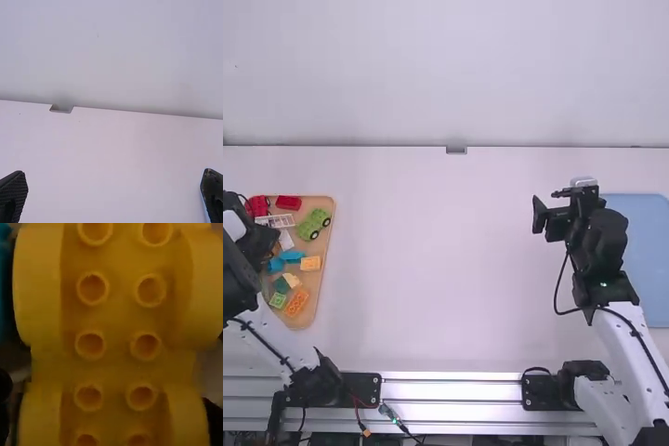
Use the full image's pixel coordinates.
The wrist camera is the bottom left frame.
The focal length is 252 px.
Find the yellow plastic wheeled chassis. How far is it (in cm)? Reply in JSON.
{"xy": [118, 317], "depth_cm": 7.0}
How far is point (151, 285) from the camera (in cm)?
6.9
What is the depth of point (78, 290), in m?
0.066
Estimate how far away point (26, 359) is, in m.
0.098
